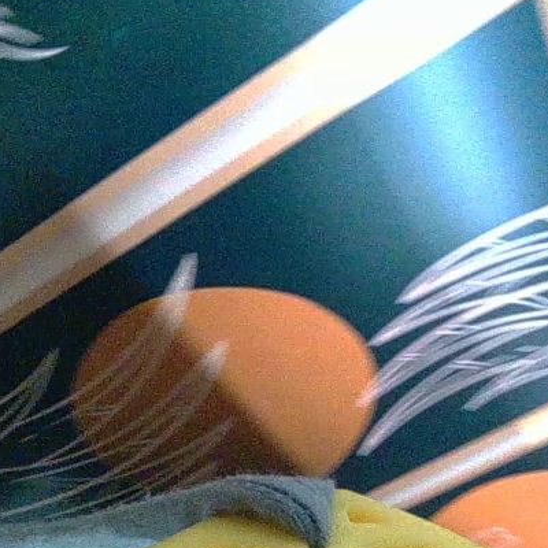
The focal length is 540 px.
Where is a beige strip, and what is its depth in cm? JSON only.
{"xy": [404, 26], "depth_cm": 28.9}
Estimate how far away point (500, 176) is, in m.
0.343
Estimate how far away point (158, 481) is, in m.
0.452
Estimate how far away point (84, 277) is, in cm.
34.5
